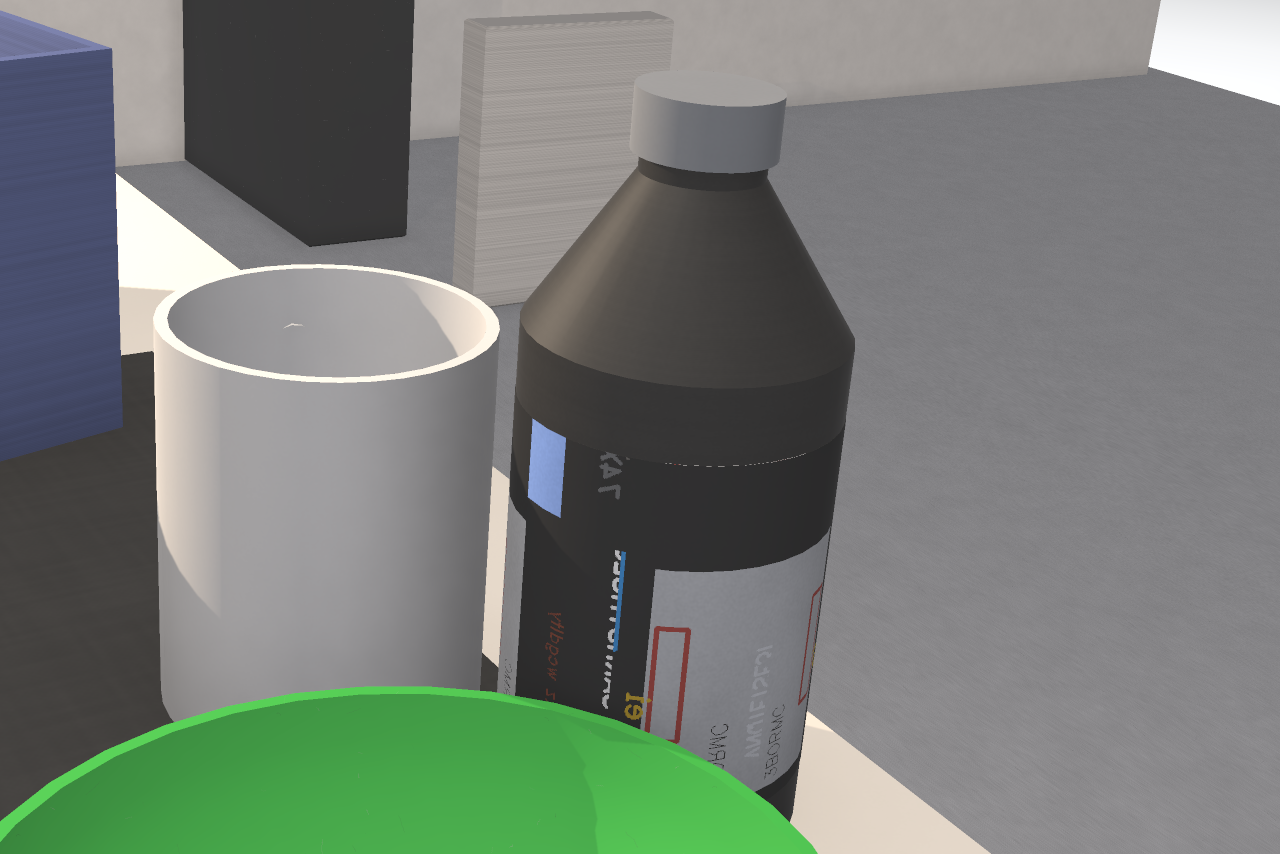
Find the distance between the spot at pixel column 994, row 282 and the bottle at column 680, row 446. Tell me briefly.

Best guess: 331.6 centimeters.

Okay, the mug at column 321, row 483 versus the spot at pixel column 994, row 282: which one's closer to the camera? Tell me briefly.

The mug at column 321, row 483, by the look of it.

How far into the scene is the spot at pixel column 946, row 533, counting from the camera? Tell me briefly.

Depth: 254.8 centimeters.

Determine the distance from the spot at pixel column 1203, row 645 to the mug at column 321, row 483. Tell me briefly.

Roughly 207.4 centimeters in a straight line.

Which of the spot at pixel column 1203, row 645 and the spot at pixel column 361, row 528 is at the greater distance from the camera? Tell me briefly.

That would be the spot at pixel column 1203, row 645.

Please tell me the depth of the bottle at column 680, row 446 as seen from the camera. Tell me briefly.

That's 36.1 centimeters.

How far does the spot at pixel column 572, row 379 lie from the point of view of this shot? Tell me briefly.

Looks like 36.4 centimeters.

